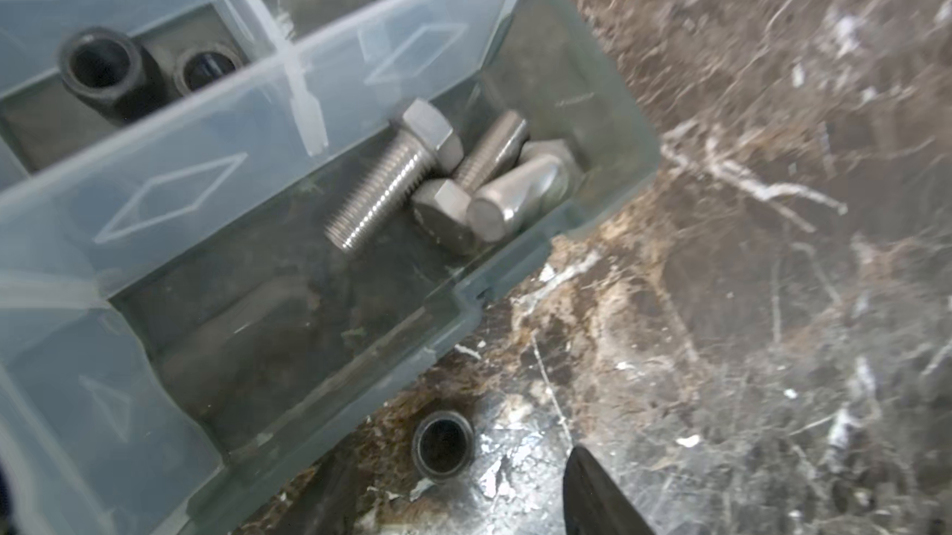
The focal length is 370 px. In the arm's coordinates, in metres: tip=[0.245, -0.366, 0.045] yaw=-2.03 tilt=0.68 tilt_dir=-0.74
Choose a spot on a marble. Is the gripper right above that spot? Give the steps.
Marble: at (753, 341)
Spot straight below the gripper: (438, 446)
Gap right in the picture: about 0.141 m
Gap up in the picture: about 0.031 m
Picture right, in the arm's axes = (cos(yaw), sin(yaw)) = (cos(-2.03), sin(-2.03)) = (-0.443, -0.896)
Picture up, in the arm's axes = (-sin(yaw), cos(yaw)) = (0.896, -0.443)
Move = gap right * picture right + gap up * picture up = 0.141 * (-0.443, -0.896) + 0.031 * (0.896, -0.443) = (-0.035, -0.140) m
Target = tip + move = (0.245, -0.366) + (-0.035, -0.140) = (0.210, -0.506) m
Distance to move = sqrt((-0.035)^2 + (-0.140)^2) = 0.144 m
Lined up (within 0.02 m)? 0.144 >= 0.02, so no
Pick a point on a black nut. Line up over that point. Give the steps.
Black nut: at (111, 72)
Spot straight below the gripper: (438, 446)
Gap right in the picture: about -0.102 m
Gap up in the picture: about 0.108 m
Picture right, in the arm's axes = (cos(yaw), sin(yaw)) = (cos(-2.03), sin(-2.03)) = (-0.443, -0.896)
Picture up, in the arm's axes = (-sin(yaw), cos(yaw)) = (0.896, -0.443)
Move = gap right * picture right + gap up * picture up = -0.102 * (-0.443, -0.896) + 0.108 * (0.896, -0.443) = (0.142, 0.044) m
Target = tip + move = (0.245, -0.366) + (0.142, 0.044) = (0.387, -0.322) m
Distance to move = sqrt(0.142^2 + 0.044^2) = 0.149 m
Already lined up (within 0.02 m)? 0.149 >= 0.02, so no
